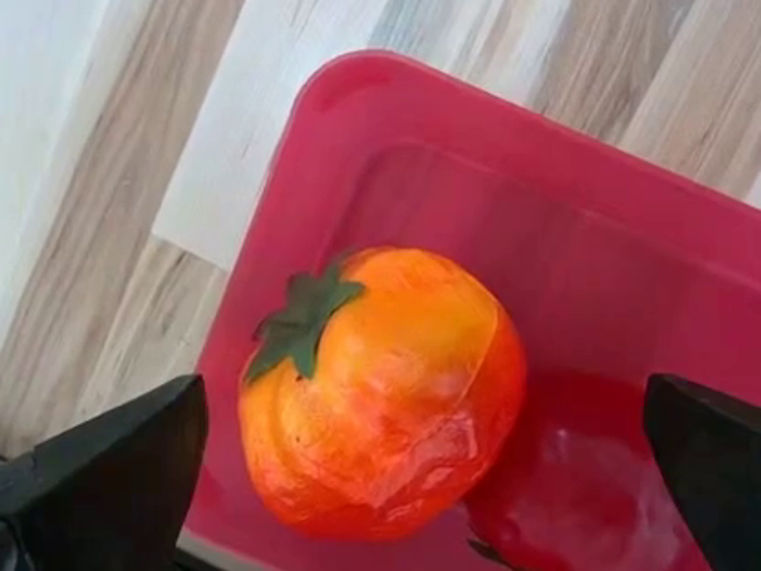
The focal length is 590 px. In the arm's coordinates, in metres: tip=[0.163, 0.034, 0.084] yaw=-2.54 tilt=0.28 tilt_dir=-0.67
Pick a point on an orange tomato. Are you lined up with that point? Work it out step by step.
Orange tomato: pixel (385, 398)
Where the gripper would land: (426, 387)
Gap right in the image ≈ -0.009 m
Gap up in the image ≈ -0.002 m
Image right, in the arm's axes = (cos(yaw), sin(yaw)) = (cos(-2.54), sin(-2.54)) = (-0.824, -0.566)
Image up, in the arm's axes = (-sin(yaw), cos(yaw)) = (0.566, -0.824)
Move = gap right · image right + gap up · image up = -0.009 · (-0.824, -0.566) + (-0.002) · (0.566, -0.824) = (0.006, 0.007) m
Target = tip + move = (0.163, 0.034) + (0.006, 0.007) = (0.169, 0.041) m
Distance to move = √(0.006² + 0.007²) = 0.009 m
Lined up (within 0.02 m)? 0.009 < 0.02, so yes
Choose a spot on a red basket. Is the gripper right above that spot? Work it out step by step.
Red basket: pixel (694, 299)
Where the gripper would land: (426, 387)
Gap right in the image ≈ 0.089 m
Gap up in the image ≈ 0.013 m
Image right, in the arm's axes = (cos(yaw), sin(yaw)) = (cos(-2.54), sin(-2.54)) = (-0.824, -0.566)
Image up, in the arm's axes = (-sin(yaw), cos(yaw)) = (0.566, -0.824)
Move = gap right · image right + gap up · image up = 0.089 · (-0.824, -0.566) + 0.013 · (0.566, -0.824) = (-0.066, -0.061) m
Target = tip + move = (0.163, 0.034) + (-0.066, -0.061) = (0.097, -0.027) m
Distance to move = √((-0.066)² + (-0.061)²) = 0.090 m
Lined up (within 0.02 m)? 0.090 ≥ 0.02, so no
